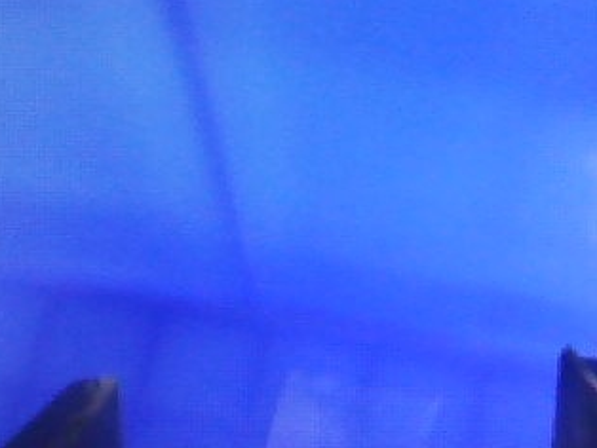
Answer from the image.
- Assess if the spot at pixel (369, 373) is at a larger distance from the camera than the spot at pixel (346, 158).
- Yes.
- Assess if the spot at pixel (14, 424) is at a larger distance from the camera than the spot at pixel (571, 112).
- Yes.
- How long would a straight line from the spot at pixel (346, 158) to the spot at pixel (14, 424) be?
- 10.1cm.
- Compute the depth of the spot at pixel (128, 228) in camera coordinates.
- 17.2cm.
